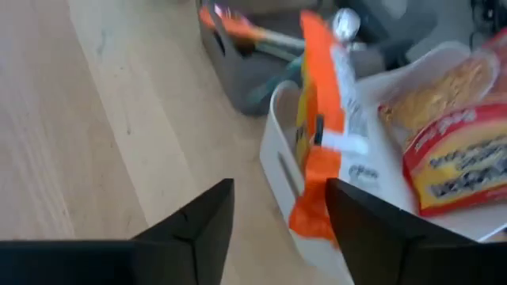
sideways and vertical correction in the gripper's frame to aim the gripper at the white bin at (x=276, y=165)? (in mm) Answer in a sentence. The sideways and vertical offset from the gripper's axis to the white bin at (x=276, y=165) is 6 millimetres to the right and 28 millimetres down.
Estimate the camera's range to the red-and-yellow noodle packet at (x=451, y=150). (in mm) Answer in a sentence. In camera coordinates, the red-and-yellow noodle packet at (x=451, y=150) has a depth of 203 millimetres.
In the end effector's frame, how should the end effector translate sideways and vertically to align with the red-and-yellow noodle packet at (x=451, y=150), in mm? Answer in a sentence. The in-plane displacement from the gripper axis to the red-and-yellow noodle packet at (x=451, y=150) amounts to 147 millimetres to the right and 21 millimetres down.
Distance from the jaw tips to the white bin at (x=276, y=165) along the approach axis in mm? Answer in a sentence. The white bin at (x=276, y=165) lies ahead of the gripper tips, along the gripper axis, by 79 millimetres.
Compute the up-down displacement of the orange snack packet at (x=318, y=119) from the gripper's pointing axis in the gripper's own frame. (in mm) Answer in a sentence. On the wrist cam picture, the orange snack packet at (x=318, y=119) is away from where the fingers aim, vertically, by 25 millimetres up.
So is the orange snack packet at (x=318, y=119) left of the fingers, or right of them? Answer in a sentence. In this image, the orange snack packet at (x=318, y=119) sits on the gripper's right.
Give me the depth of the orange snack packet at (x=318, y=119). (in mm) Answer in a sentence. Measured from the camera, the orange snack packet at (x=318, y=119) is 118 millimetres away.
